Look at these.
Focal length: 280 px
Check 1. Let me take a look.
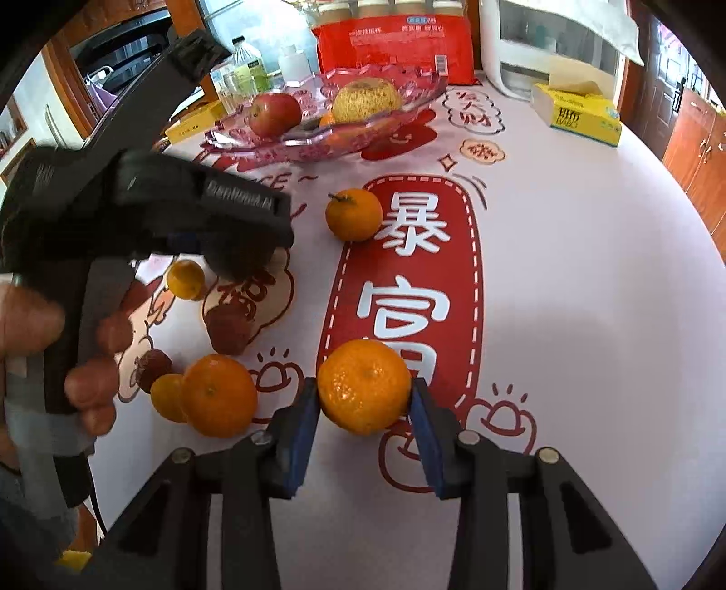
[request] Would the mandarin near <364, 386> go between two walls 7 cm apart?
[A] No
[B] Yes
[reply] B
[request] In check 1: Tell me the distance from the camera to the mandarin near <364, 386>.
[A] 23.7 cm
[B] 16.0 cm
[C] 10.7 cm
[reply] C
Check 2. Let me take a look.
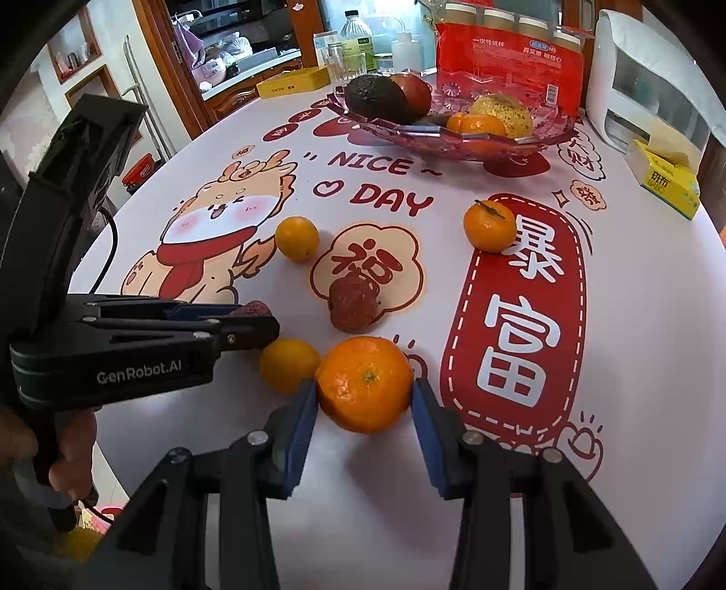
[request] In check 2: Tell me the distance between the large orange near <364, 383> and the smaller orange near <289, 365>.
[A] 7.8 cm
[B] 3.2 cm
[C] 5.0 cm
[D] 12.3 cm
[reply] C
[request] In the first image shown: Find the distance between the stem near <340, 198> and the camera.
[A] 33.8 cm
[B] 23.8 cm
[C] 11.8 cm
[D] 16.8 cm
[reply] D
